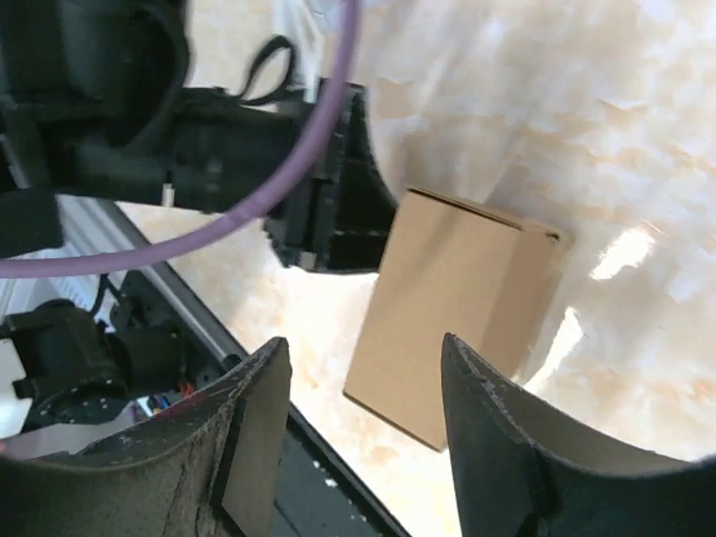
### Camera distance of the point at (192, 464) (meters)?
0.068 meters.

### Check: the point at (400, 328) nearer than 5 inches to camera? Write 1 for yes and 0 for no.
0

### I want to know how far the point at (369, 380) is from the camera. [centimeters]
25.5 centimeters.

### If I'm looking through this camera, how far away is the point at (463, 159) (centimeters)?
32.8 centimeters.

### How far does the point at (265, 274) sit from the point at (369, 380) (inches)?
7.9 inches.

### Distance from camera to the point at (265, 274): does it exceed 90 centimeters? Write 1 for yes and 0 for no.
0

